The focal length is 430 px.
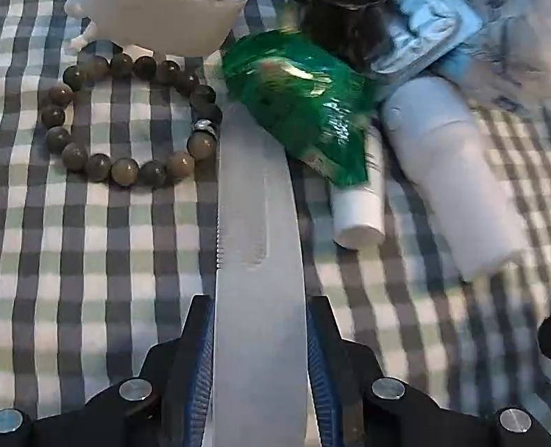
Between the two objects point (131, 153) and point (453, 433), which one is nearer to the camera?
point (453, 433)

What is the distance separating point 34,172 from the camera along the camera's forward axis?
161 millimetres

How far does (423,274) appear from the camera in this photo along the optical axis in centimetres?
17.3

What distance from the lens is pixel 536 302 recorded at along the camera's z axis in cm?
18.2

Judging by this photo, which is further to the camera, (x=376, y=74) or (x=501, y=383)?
(x=376, y=74)

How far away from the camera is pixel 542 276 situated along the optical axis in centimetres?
18.9

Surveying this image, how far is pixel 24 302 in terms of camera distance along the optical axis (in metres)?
0.14

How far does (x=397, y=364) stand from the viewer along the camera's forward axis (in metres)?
0.15

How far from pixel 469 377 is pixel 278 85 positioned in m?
0.14

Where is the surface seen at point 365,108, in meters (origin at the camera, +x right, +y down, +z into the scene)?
(0.039, -0.049, 0.177)

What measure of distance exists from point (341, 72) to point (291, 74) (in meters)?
0.02

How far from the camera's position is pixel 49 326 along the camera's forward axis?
138 millimetres

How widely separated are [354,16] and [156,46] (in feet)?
0.30

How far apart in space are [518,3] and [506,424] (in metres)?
0.16

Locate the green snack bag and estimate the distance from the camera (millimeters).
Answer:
(309, 101), 161 millimeters

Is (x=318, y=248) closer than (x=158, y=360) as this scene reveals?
No

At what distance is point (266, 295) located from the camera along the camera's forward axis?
127 millimetres

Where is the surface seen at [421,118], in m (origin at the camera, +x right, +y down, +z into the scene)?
(0.064, -0.045, 0.175)
